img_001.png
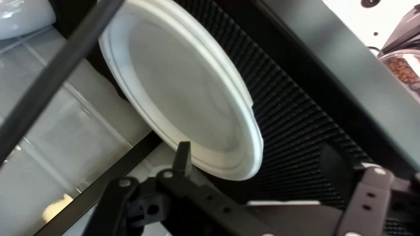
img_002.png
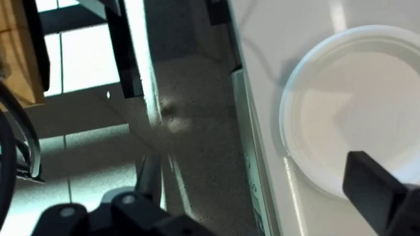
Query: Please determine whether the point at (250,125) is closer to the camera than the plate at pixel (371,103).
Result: nope
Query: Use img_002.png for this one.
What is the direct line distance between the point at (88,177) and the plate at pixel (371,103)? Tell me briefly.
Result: Straight-line distance, the point at (88,177) to the plate at pixel (371,103): 48 inches.
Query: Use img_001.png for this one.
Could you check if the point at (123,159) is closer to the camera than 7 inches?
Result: nope
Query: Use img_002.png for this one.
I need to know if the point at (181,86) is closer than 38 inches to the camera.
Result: nope
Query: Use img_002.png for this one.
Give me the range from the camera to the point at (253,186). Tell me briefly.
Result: Relative to the camera, the point at (253,186) sits at a depth of 22 inches.
